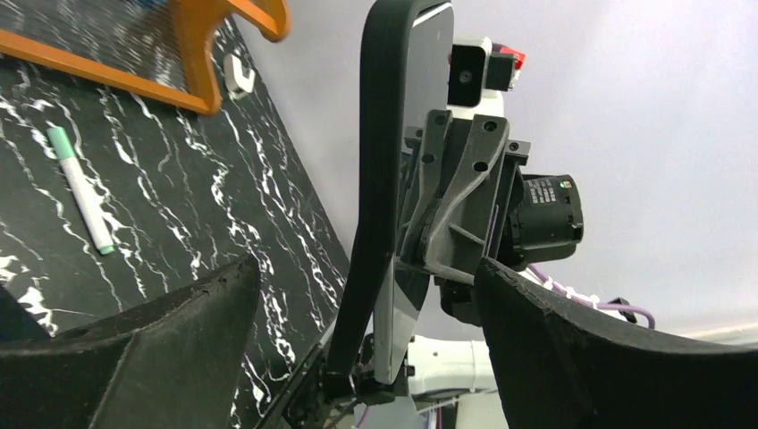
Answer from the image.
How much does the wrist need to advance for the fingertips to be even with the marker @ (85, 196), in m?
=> 0.158 m
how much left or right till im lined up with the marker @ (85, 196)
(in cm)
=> left 26.1 cm
